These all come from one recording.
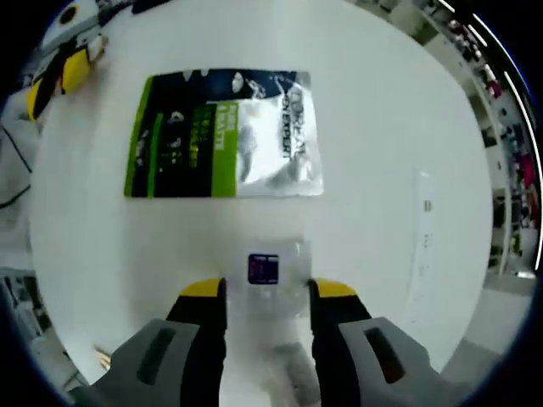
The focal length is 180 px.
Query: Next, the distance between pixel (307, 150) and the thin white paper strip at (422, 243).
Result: The distance from pixel (307, 150) to the thin white paper strip at (422, 243) is 17.5 centimetres.
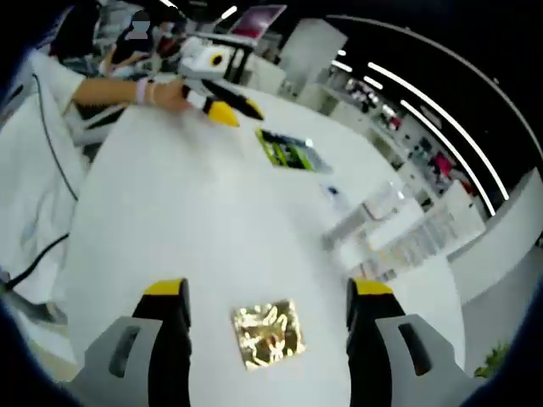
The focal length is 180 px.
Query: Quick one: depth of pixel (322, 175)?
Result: Seen from the camera, pixel (322, 175) lies at a depth of 36.0 centimetres.
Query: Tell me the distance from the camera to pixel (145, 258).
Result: The camera sees pixel (145, 258) at a depth of 12.9 centimetres.
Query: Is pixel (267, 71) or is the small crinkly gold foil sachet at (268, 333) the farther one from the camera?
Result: Of pixel (267, 71) and the small crinkly gold foil sachet at (268, 333), the more remote from the camera is pixel (267, 71).
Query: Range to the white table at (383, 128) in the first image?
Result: The photo places the white table at (383, 128) in the first image at a depth of 15.0 centimetres.
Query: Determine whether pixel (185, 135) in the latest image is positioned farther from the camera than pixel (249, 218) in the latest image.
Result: Yes.
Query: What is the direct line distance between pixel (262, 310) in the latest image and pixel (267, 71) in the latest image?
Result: From pixel (262, 310) in the latest image to pixel (267, 71) in the latest image it is 213.3 centimetres.
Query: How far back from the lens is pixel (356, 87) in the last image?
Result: Relative to the camera, pixel (356, 87) in the last image sits at a depth of 342.7 centimetres.
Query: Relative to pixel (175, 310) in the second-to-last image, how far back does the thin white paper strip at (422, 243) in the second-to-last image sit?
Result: How much farther the thin white paper strip at (422, 243) in the second-to-last image is than pixel (175, 310) in the second-to-last image from the camera: 8.5 centimetres.
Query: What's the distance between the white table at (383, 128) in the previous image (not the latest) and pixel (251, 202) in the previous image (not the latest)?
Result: The direct distance between the white table at (383, 128) in the previous image (not the latest) and pixel (251, 202) in the previous image (not the latest) works out to 15.4 centimetres.
